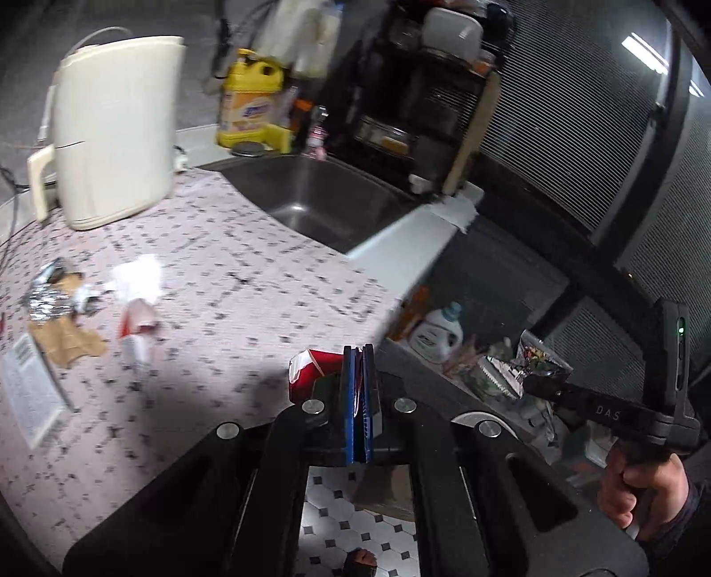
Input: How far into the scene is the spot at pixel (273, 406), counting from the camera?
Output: Relative to the camera, the spot at pixel (273, 406) sits at a depth of 19.3 centimetres.
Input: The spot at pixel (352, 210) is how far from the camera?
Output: The distance from the camera to the spot at pixel (352, 210) is 63.6 centimetres.
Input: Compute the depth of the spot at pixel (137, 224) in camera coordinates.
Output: Seen from the camera, the spot at pixel (137, 224) lies at a depth of 28.1 centimetres.
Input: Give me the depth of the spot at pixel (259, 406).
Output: From the lens, the spot at pixel (259, 406) is about 18.9 centimetres away.
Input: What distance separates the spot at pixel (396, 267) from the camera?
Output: Relative to the camera, the spot at pixel (396, 267) sits at a depth of 37.3 centimetres.
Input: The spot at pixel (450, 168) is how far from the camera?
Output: Relative to the camera, the spot at pixel (450, 168) sits at a depth of 50.8 centimetres.
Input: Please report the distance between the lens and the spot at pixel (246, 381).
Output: From where the picture was taken, the spot at pixel (246, 381) is about 20.1 centimetres away.
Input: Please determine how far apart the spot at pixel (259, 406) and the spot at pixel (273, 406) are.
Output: The direct distance between the spot at pixel (259, 406) and the spot at pixel (273, 406) works out to 1.1 centimetres.
